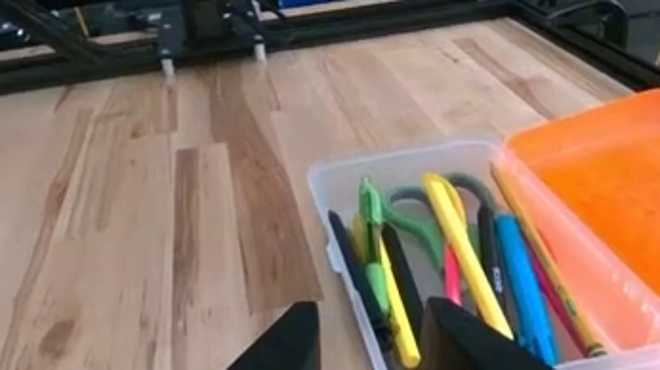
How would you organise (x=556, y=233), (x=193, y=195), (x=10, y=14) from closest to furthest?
(x=556, y=233) → (x=193, y=195) → (x=10, y=14)

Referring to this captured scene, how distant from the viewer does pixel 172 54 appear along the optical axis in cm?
70.7

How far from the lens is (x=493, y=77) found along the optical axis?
0.616m

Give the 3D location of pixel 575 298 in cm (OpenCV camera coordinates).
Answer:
(12.5, 5.8, 31.6)

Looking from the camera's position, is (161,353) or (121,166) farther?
(121,166)

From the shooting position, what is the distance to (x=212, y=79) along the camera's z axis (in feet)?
2.218

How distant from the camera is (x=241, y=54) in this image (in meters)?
0.734

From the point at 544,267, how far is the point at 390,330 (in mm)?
96

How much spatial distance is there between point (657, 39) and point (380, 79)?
315.7 cm

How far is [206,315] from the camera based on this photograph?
13.72 inches

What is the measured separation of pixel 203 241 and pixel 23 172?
0.216 m

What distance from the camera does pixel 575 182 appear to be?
1.381 ft

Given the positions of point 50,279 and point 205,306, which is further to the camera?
point 50,279

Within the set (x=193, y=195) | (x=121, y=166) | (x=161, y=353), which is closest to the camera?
(x=161, y=353)

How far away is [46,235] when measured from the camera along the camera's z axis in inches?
17.10

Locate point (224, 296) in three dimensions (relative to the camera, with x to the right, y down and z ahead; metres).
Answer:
(-0.063, 0.066, 0.361)

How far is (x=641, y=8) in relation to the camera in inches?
140.63

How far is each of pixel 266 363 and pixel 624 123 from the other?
17.01 inches

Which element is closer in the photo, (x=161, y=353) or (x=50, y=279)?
(x=161, y=353)

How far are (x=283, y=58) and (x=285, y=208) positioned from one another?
32.4 cm

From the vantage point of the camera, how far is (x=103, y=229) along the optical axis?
436mm

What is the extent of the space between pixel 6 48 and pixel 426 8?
0.553m

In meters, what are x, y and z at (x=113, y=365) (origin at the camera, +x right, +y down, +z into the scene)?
(-0.116, 0.096, 0.319)
